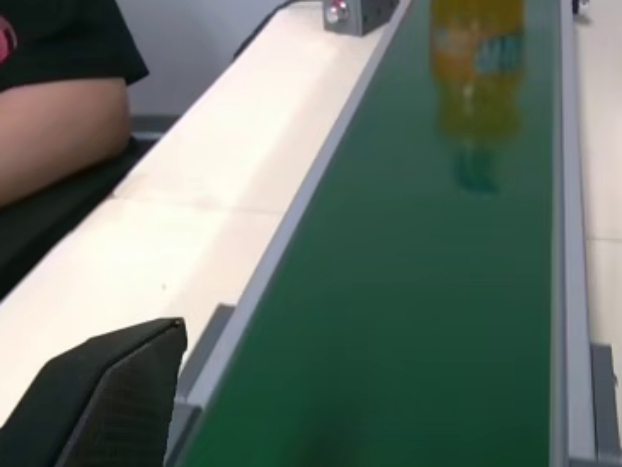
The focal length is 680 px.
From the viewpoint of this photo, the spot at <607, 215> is 325 mm away.
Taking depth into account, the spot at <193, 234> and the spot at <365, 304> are 193 mm apart.
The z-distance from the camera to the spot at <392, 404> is 153 mm.
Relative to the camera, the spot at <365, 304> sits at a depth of 184 mm.
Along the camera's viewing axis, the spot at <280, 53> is 569 mm out.
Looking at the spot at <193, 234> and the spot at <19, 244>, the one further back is the spot at <19, 244>.
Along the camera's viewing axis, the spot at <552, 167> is 230 mm out.
